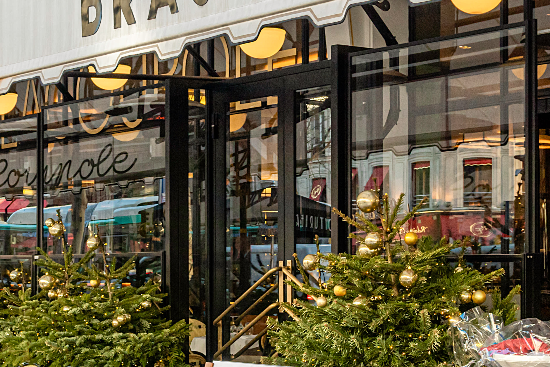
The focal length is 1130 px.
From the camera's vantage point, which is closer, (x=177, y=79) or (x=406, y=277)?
(x=406, y=277)

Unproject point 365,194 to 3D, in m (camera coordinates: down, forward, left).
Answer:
(0.06, 6.09, -0.48)

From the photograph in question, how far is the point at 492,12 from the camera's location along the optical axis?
7.23 meters

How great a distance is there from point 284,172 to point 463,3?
5.68 feet

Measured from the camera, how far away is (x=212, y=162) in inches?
327

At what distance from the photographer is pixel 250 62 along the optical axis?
825cm

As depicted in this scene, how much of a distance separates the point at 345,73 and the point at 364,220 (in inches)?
51.5

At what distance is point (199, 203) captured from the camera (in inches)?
327

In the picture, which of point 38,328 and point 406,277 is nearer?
point 406,277

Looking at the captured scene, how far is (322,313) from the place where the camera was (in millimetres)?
5973

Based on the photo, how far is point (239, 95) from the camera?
324 inches

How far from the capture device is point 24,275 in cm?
956

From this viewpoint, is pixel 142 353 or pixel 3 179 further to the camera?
pixel 3 179

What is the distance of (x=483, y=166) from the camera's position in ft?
22.3

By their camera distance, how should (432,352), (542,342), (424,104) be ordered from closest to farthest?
(542,342) < (432,352) < (424,104)

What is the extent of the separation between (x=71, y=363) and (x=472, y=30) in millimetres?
3353

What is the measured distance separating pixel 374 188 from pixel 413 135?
0.41 metres

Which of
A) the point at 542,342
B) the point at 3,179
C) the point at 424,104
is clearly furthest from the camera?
the point at 3,179

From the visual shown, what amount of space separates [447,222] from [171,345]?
2.17m

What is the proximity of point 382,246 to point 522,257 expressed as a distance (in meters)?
0.98

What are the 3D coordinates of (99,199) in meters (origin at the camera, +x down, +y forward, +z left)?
(0.13, 9.03, 1.41)

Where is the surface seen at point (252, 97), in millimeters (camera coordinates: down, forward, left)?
(-610, 8121, 163)

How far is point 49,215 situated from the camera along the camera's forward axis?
9577 mm
